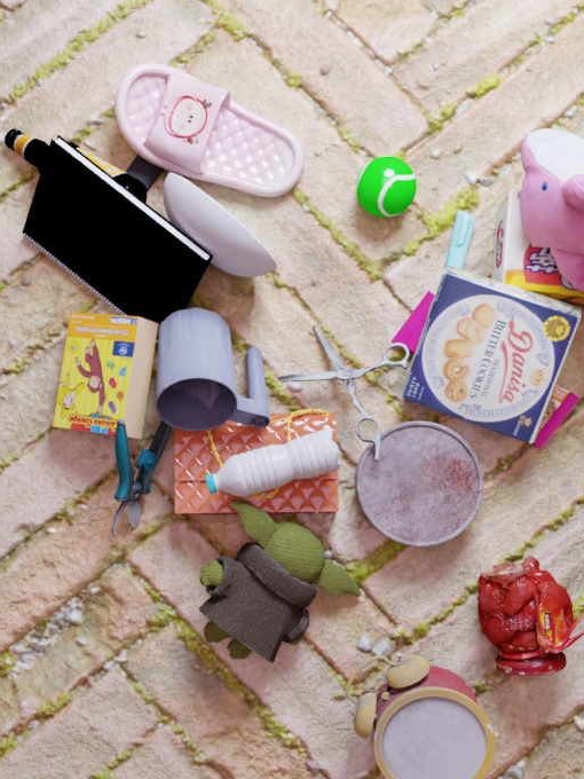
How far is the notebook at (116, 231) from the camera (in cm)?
112.2
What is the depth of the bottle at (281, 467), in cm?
106.6
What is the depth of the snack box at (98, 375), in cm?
113.3
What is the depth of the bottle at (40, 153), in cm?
116.1
